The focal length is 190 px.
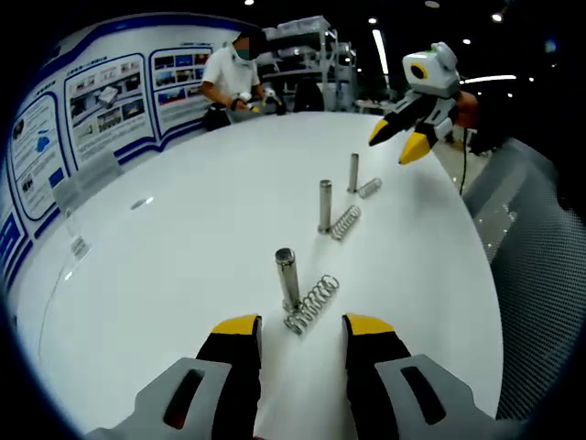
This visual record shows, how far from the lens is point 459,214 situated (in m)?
0.219

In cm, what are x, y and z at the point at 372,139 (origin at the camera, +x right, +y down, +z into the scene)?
(10.5, -12.1, 24.3)

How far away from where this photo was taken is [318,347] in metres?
0.114

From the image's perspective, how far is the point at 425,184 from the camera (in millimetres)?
294

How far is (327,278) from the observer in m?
0.162

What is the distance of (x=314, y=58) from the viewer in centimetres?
163.7

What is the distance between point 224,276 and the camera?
16.8 centimetres

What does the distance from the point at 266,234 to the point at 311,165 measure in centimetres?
21.3

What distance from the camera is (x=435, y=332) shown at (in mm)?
106

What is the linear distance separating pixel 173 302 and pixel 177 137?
7.583 ft

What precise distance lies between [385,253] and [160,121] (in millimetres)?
2325

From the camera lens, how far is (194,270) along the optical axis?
0.570 feet

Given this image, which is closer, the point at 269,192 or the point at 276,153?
the point at 269,192

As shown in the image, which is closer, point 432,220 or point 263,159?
point 432,220

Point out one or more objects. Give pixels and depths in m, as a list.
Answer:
- person (228,74): 0.969 m

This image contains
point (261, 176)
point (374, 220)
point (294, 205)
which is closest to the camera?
point (374, 220)

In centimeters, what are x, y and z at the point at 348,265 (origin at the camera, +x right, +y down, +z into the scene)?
(4.6, 3.7, 17.1)

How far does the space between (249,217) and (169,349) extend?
17.9 cm
